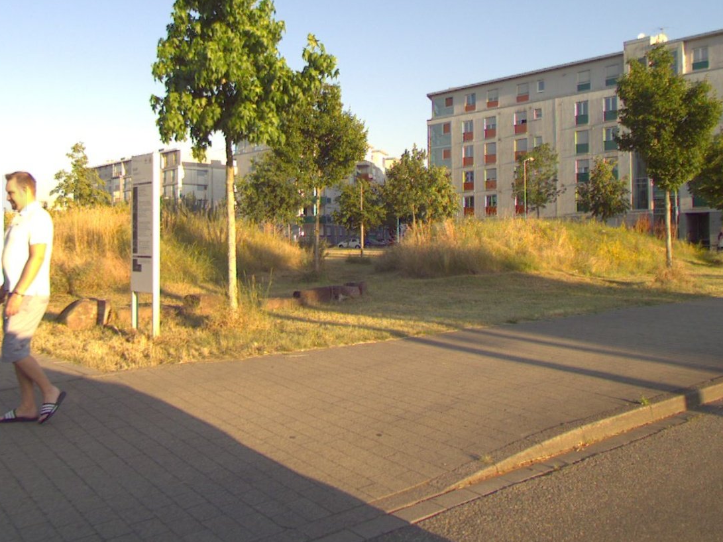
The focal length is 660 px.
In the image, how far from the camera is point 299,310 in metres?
10.7

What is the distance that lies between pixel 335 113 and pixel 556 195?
5544 cm

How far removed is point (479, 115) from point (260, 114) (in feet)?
236

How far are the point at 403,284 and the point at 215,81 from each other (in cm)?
920

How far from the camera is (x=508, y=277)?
16.5m

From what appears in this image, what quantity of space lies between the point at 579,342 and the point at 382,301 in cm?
452

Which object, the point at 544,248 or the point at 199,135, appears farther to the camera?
the point at 544,248

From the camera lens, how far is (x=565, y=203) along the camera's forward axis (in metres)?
70.6

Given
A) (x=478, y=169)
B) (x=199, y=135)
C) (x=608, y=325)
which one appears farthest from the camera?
(x=478, y=169)

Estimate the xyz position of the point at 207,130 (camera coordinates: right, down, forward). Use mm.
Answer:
(-2074, -1838, 8646)

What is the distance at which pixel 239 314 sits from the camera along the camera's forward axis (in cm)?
857

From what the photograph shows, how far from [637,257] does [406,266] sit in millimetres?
8443

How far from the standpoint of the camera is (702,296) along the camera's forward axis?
46.0ft

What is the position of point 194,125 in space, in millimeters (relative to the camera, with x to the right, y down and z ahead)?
(-2305, -1934, 8796)

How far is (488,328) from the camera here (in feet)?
30.1

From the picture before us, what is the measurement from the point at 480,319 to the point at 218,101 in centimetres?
471

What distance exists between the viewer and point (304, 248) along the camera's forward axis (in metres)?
25.3

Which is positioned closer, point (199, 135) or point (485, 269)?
point (199, 135)

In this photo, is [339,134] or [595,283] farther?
[339,134]

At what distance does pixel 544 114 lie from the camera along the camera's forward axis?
71.6 m

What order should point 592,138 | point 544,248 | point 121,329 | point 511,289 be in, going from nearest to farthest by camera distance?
point 121,329, point 511,289, point 544,248, point 592,138

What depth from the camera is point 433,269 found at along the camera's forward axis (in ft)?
59.5

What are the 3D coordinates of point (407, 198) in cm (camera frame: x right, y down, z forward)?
(265, -421, 4012)
